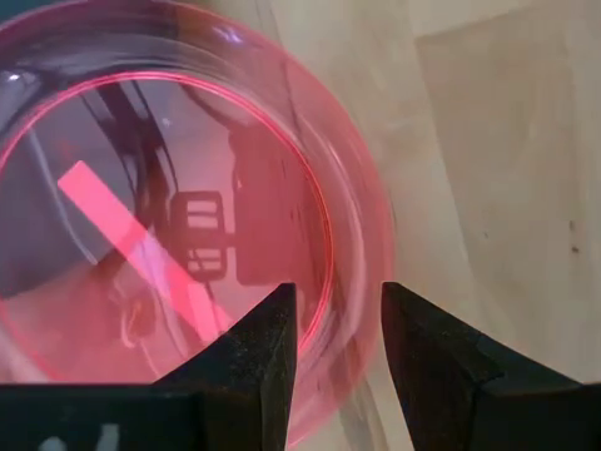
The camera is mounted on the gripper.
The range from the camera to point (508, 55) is 14.2 centimeters.
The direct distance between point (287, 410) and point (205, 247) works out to 7.7 centimeters.
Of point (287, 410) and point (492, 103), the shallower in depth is point (287, 410).
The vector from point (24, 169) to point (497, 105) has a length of 17.5 centimeters.
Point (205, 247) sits 14.9 centimeters from the camera.
